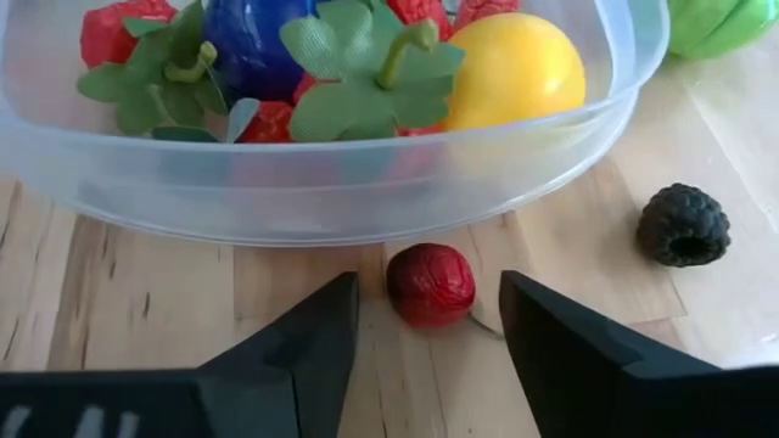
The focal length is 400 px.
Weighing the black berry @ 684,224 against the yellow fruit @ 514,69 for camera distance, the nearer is the yellow fruit.
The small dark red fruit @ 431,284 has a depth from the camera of 10 centimetres.
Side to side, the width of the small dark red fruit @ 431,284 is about 2 centimetres.
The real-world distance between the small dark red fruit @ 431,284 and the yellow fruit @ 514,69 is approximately 5 centimetres.
